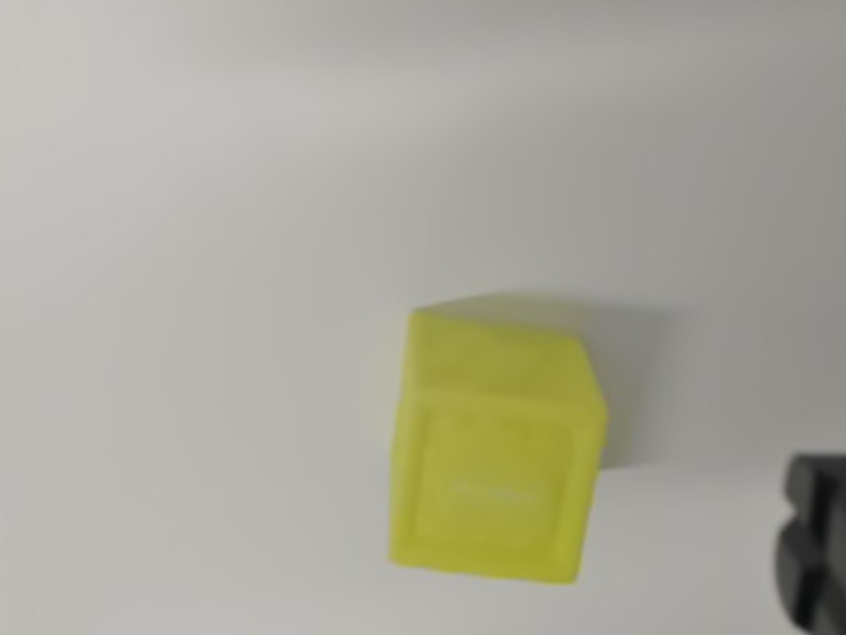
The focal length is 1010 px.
<question>What width must the gripper clear to close on the yellow cube? Roughly is fine.</question>
<answer>6 centimeters</answer>
